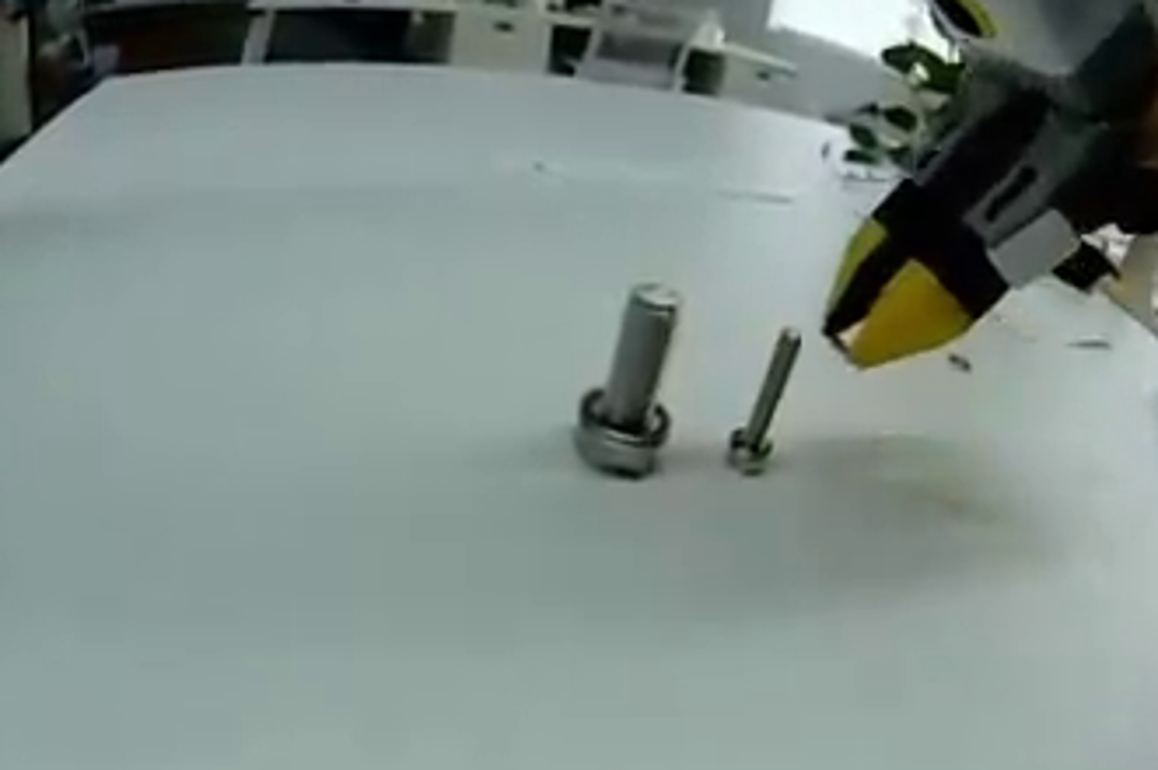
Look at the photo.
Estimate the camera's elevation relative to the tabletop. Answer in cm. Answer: 17.0
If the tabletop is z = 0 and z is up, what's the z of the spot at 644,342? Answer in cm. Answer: 5.3
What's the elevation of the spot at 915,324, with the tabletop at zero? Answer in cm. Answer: 8.7
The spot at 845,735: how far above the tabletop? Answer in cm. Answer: 0.0
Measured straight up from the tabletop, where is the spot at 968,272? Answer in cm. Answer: 11.2
